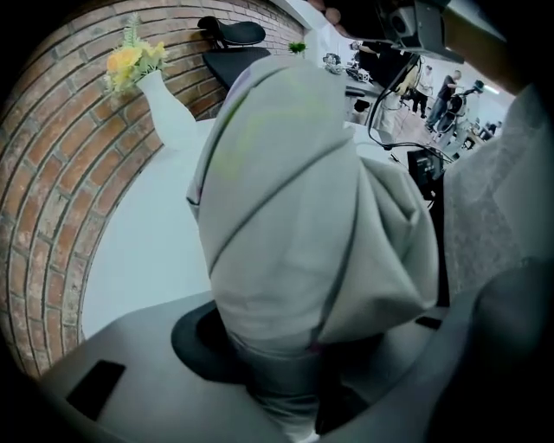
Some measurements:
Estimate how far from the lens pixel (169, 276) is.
14.5 centimeters

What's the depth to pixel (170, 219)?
18.7 centimeters

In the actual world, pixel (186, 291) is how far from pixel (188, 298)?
1.0 centimeters

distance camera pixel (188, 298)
13.3 centimeters

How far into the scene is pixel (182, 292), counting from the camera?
13.6 centimeters

